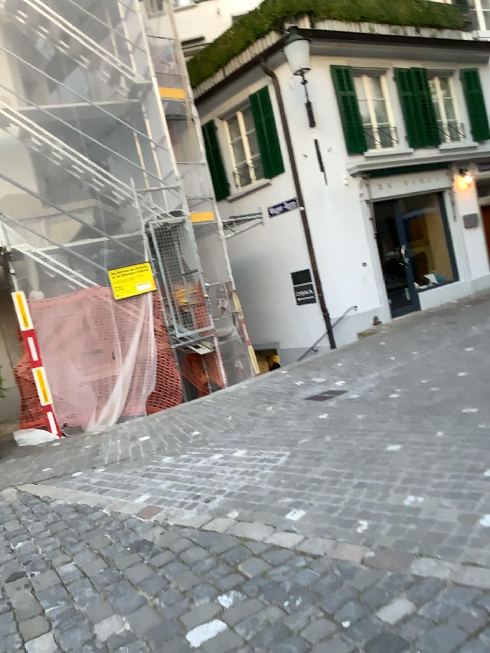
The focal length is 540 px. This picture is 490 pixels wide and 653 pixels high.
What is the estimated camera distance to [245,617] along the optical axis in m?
2.32

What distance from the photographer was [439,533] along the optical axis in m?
2.62

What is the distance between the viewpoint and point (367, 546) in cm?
267

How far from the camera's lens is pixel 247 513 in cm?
337

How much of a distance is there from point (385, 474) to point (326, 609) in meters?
1.34

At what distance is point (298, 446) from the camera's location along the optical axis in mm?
4406

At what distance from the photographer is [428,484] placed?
3.16 m

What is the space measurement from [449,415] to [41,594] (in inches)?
124

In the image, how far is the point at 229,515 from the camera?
134 inches

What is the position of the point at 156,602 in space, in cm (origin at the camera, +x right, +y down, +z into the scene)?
(-42, 135, 258)

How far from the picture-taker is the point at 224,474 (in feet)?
13.6

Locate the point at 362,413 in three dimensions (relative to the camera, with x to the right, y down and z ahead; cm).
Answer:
(107, 85, 491)

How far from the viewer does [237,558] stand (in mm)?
2840

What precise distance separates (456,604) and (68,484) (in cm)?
364

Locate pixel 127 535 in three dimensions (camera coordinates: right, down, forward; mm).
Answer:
(-738, 1375, 3443)
